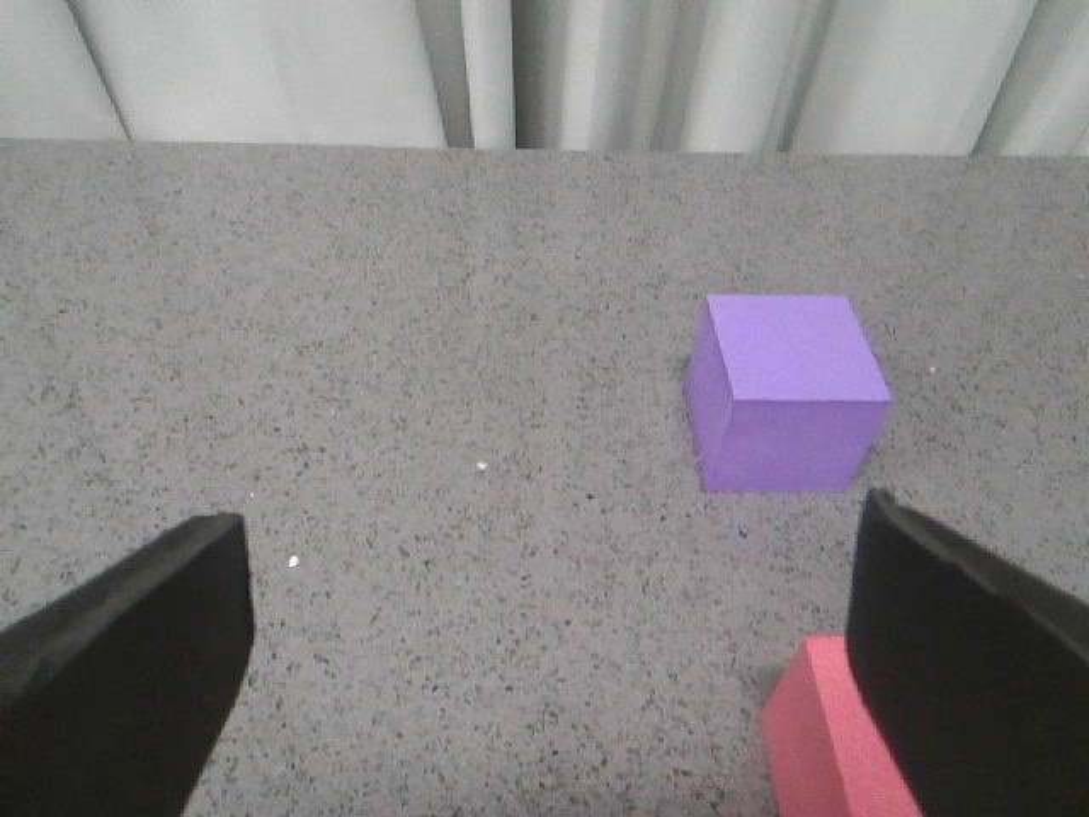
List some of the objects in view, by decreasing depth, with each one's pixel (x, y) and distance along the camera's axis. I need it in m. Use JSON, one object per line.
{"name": "purple cube", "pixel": [792, 392], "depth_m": 0.316}
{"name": "red block", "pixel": [827, 756], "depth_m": 0.231}

